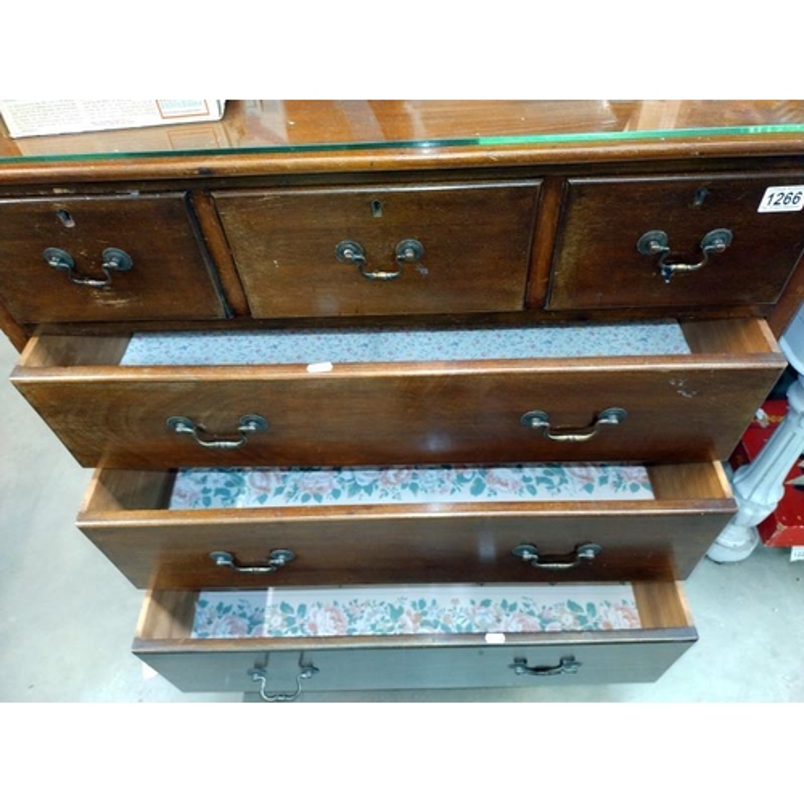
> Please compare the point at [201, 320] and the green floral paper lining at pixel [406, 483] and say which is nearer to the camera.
the point at [201, 320]
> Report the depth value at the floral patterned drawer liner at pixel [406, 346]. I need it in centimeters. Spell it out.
one hundred fifty-five centimetres
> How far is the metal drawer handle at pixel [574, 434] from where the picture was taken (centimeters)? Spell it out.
one hundred forty-five centimetres
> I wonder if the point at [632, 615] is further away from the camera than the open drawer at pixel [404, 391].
yes
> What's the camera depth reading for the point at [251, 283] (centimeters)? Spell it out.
one hundred thirty-seven centimetres
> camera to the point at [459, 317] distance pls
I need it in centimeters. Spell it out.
one hundred forty-two centimetres
